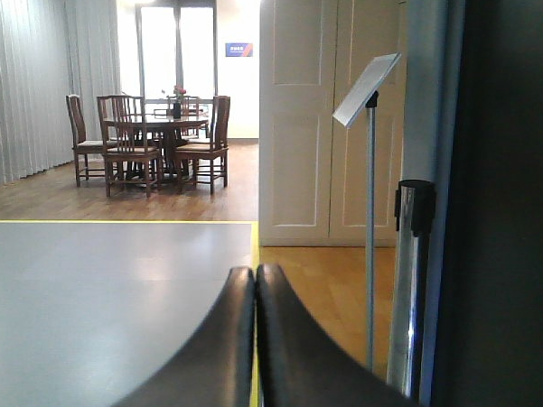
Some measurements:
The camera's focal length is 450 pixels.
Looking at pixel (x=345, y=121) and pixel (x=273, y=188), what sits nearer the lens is pixel (x=345, y=121).
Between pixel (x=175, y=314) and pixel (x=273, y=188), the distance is 1.012 metres.
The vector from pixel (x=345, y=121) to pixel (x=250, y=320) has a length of 1.081 metres.
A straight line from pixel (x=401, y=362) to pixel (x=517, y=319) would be 0.287 metres long.
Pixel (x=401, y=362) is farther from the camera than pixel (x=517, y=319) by 0.211 metres.
